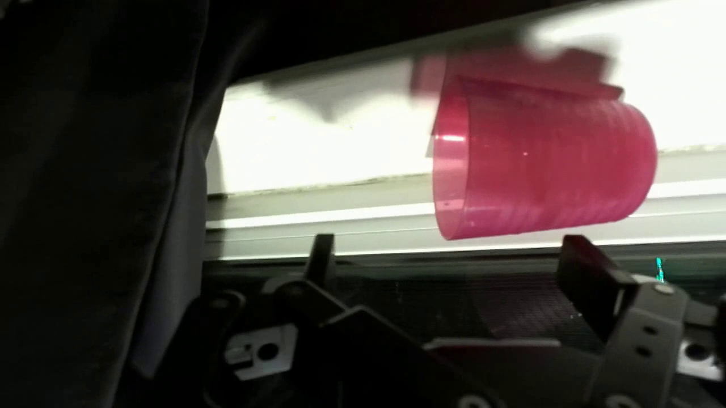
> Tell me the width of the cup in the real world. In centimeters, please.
Roughly 6.4 centimetres
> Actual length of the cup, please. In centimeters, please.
Roughly 10.7 centimetres
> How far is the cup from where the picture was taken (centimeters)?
Roughly 17.3 centimetres
